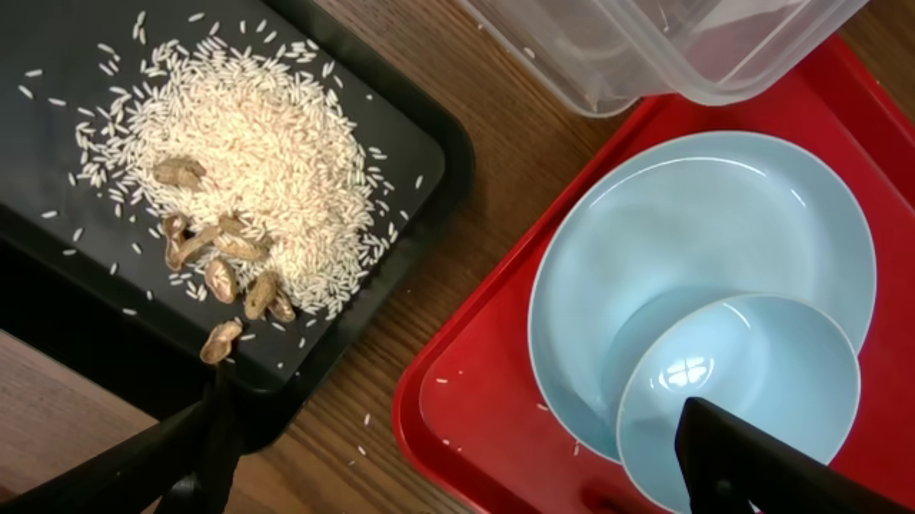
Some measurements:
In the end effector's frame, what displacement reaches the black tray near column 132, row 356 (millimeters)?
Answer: 157 millimeters to the left, 69 millimeters down, 108 millimeters forward
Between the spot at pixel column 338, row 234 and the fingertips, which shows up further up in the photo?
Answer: The spot at pixel column 338, row 234
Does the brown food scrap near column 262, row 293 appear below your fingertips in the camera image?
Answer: No
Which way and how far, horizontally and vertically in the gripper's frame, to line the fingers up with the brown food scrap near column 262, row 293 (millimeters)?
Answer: 95 millimeters to the left, 43 millimeters down
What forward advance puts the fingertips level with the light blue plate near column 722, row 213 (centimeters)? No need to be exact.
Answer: 16 centimeters
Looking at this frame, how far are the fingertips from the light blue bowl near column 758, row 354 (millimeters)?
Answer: 242 millimeters
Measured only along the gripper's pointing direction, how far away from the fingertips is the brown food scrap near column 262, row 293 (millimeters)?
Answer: 125 millimeters
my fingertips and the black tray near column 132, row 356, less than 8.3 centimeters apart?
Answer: No
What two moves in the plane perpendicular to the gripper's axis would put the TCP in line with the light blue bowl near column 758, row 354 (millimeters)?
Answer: 172 millimeters to the right, 93 millimeters down
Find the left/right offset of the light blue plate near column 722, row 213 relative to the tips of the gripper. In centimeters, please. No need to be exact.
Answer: 14 centimeters to the right
